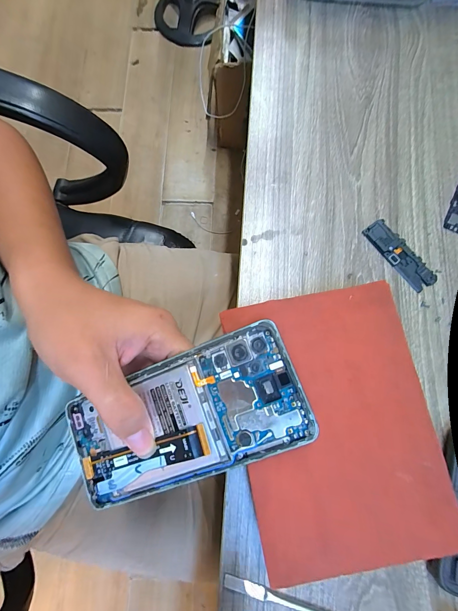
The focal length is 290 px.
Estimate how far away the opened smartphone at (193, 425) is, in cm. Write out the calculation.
Edges: (76, 451), (298, 377)
Real size across the view: about 14.7 cm
Apparent size = sqrt((298 - 76)^2 + (451 - 377)^2) = 234 px
Distance from the camera = focal length * real size / apparent size = 290 * 14.7 / 234 = 18.2 cm
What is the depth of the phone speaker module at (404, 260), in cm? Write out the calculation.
Edges: (371, 224), (428, 286)
Real size across the view: about 6.8 cm
Apparent size = sqrt((428 - 371)^2 + (286 - 224)^2) = 84 px
Distance from the camera = focal length * real size / apparent size = 290 * 6.8 / 84 = 23.5 cm
